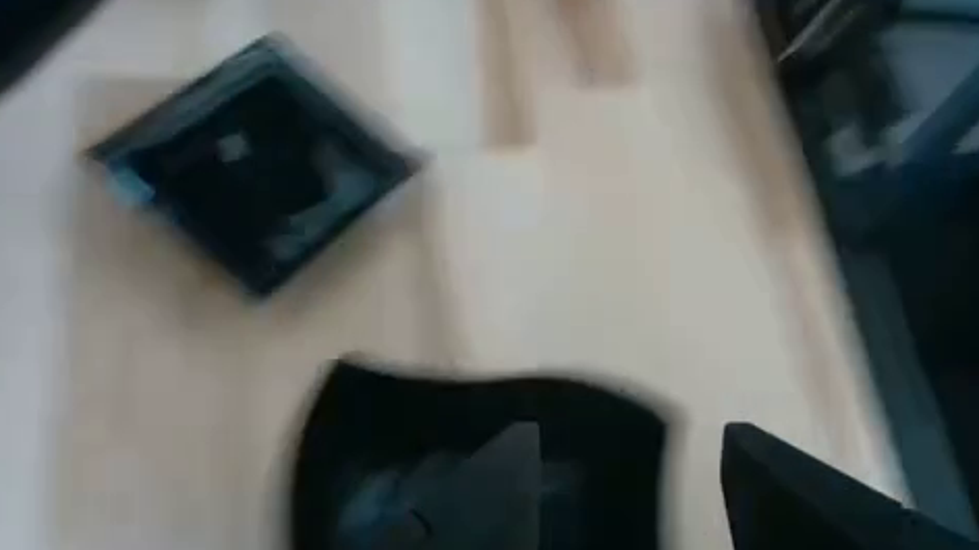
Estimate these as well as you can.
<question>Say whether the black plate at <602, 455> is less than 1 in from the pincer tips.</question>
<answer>No</answer>
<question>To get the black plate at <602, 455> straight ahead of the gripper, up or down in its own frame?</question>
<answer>Down</answer>
